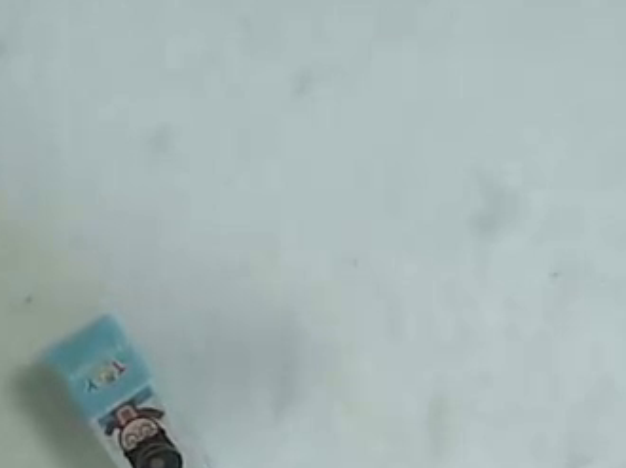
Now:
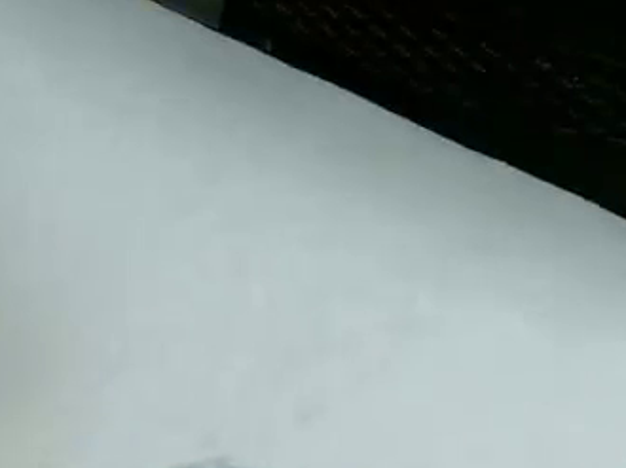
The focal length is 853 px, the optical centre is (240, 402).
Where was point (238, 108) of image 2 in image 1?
out of view
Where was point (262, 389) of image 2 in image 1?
[214, 70]
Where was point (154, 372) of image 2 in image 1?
[35, 71]
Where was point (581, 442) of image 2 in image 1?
out of view
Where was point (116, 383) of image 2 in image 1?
out of view
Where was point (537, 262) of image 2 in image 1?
out of view
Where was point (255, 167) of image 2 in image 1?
out of view
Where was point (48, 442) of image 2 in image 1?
out of view
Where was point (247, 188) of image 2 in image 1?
out of view
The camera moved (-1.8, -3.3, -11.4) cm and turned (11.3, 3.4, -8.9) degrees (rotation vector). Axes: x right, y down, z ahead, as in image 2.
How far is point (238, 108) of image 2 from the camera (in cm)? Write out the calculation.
Match in image 1: out of view, so can't triangulate
Depth: about 35.8 cm
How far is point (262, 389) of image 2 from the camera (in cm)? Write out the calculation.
Match in image 1: (214, 70)
Lens distortion: small
Without the rotation = (214, 70) rotated by (-11.3, -3.4, 8.9) degrees = (202, 247)
Shift in y = 247 - 389 = -142 px
Pixels from centre = 247 - 402 = -155 px
Depth = (focal length * move down - pixels from centre * move ahead) / shift = (853 * (-3.3) - (-155) * (-11.4)) / (-142) = (-2814.9 - 1767) / (-142) = -4581.9 / (-142) = 32.3 cm
